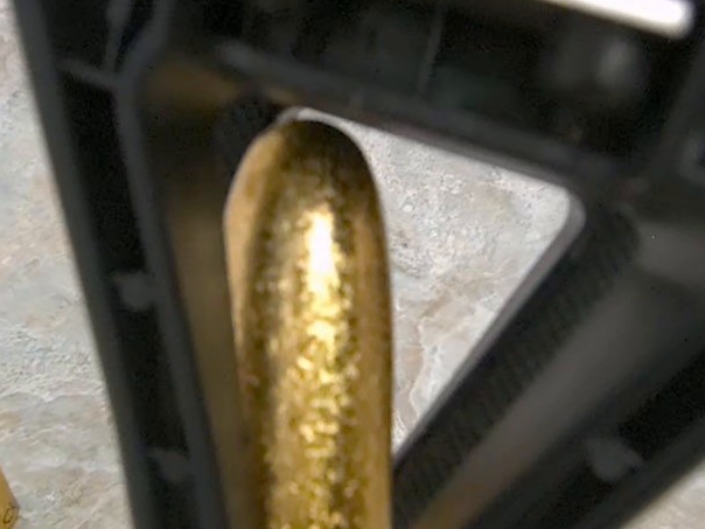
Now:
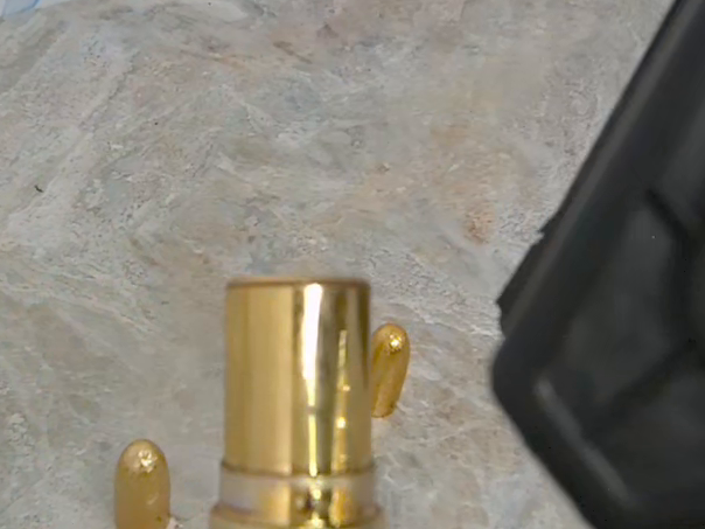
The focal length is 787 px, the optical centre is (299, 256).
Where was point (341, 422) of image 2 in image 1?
moved
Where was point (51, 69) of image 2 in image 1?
out of view
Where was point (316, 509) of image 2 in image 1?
moved
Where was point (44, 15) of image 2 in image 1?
out of view
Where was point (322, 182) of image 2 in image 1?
out of view
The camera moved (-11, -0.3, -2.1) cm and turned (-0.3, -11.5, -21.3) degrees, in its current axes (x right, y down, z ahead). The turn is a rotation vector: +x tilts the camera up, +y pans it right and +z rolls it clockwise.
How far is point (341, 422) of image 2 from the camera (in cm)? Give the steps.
In image 1: it moved, so can't triangulate
Estimated depth ≈ 8.0 cm
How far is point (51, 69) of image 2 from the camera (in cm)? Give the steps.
In image 1: out of view, so can't triangulate
Estimated depth ≈ 45.4 cm
